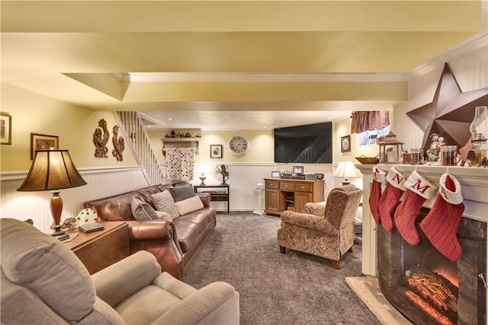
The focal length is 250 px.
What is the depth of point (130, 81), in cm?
241.6
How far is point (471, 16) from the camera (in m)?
1.279
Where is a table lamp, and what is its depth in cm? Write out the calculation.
Pixel: (52, 179)
Edges: (50, 150), (56, 234)
Apparent size = √((56 - 50)² + (234 - 150)²) = 84 px
Real size ≈ 60.6 cm
Depth = focal length · real size / apparent size = 250 · 60.6 / 84 = 180.4 cm
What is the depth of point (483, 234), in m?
1.395
